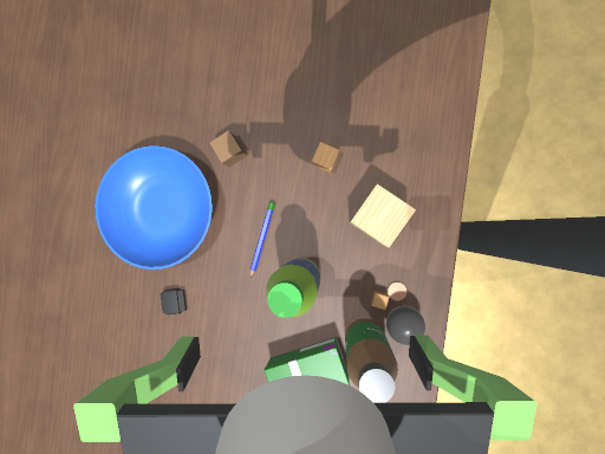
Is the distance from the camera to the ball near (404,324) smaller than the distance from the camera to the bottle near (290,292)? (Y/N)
N
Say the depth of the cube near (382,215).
roughly 343 millimetres
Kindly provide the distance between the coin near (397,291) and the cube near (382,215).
roughly 104 millimetres
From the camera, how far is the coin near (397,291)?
roughly 387 millimetres
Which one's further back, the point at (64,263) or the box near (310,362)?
the point at (64,263)
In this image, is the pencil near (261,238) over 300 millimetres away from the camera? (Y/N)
Y
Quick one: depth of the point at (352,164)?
roughly 395 millimetres
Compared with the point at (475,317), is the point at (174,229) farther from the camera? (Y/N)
N
